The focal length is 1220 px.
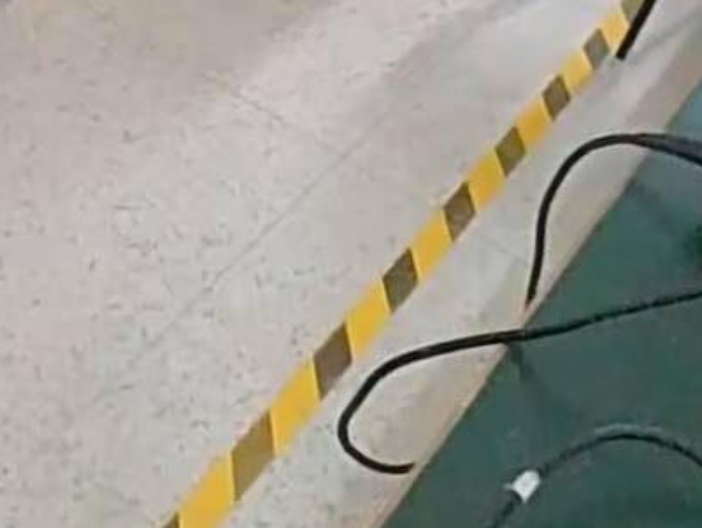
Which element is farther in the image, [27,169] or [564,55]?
[564,55]

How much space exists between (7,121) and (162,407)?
17.46 inches

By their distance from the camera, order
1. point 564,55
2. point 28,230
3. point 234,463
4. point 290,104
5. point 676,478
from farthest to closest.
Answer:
1. point 564,55
2. point 290,104
3. point 28,230
4. point 234,463
5. point 676,478

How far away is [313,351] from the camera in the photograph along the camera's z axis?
1365 mm

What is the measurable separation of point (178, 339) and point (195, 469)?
156 millimetres

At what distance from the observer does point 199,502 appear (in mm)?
1223

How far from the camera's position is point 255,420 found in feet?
4.239

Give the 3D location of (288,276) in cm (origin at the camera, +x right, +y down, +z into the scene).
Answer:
(-7.3, 1.4, 142.1)

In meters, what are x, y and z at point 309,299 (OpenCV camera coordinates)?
(-0.048, 0.041, 1.410)

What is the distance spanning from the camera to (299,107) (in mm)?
1610

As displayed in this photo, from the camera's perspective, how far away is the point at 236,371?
4.343 feet

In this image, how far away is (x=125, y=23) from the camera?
1.643m

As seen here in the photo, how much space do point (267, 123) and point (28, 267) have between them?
0.383 m

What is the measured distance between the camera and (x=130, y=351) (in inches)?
51.42

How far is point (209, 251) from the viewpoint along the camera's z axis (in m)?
1.411

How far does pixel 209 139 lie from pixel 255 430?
0.422 meters

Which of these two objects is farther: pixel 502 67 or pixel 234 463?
pixel 502 67

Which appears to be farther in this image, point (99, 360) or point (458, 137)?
point (458, 137)

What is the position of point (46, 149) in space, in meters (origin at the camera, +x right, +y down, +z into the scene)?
(-0.372, -0.139, 1.463)

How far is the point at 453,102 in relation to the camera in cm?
168.2

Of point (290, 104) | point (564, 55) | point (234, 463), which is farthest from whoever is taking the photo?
point (564, 55)

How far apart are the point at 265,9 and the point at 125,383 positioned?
67.0 centimetres

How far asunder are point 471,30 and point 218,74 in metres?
0.405
